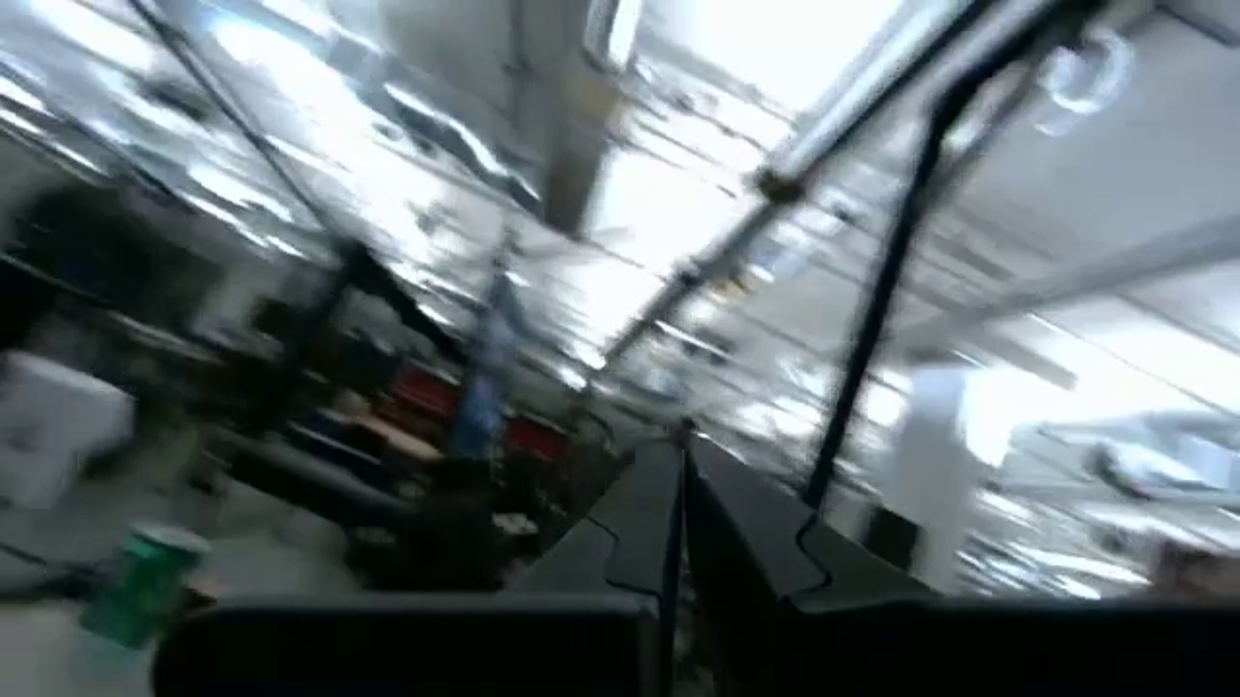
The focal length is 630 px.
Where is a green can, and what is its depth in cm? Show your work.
Location: (126, 616)
Endpoints: (116, 568), (178, 603)
Size in pixels = sqrt((178 - 116)^2 + (603 - 568)^2) = 71 px
Real size ≈ 5.5 cm
Distance = focal length * real size / size in pixels = 630 * 5.5 / 71 = 48.8 cm
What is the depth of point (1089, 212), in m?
2.10
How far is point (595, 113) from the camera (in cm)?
250.2
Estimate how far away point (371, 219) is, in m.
3.84
